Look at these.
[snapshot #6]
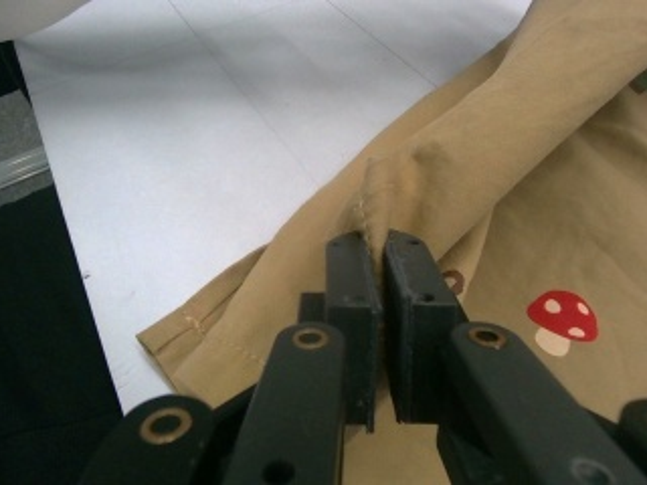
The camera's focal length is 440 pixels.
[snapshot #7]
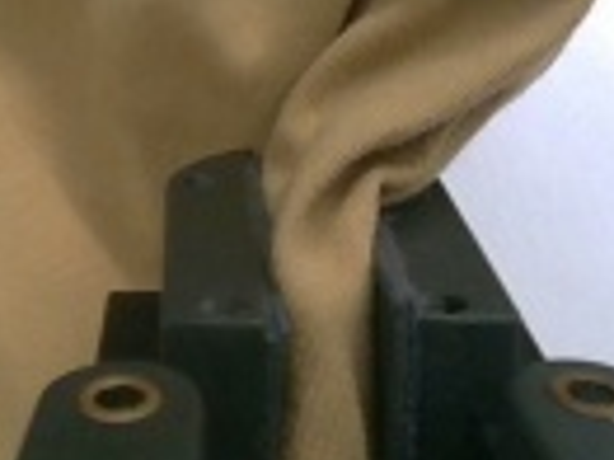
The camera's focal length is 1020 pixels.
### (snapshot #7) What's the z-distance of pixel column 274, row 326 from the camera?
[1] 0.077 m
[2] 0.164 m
1

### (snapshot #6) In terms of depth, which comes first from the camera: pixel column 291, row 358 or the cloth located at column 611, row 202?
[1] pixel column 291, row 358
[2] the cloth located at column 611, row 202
1

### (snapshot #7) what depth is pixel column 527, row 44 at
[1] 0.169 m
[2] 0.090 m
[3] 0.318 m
2

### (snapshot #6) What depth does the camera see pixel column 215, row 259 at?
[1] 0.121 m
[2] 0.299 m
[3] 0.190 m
3

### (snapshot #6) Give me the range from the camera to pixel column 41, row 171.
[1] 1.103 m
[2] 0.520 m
1

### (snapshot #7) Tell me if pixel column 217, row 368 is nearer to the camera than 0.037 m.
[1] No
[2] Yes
1

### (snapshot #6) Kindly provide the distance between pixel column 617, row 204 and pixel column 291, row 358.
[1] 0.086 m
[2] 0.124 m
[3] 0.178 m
3

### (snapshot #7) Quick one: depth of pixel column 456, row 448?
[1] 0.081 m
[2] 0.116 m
1

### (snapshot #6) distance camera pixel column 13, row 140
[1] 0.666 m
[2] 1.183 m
2

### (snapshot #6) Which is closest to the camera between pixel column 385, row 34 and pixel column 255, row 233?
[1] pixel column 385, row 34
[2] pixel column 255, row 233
2

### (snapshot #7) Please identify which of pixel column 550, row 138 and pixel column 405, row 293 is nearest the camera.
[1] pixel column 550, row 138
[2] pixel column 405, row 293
2

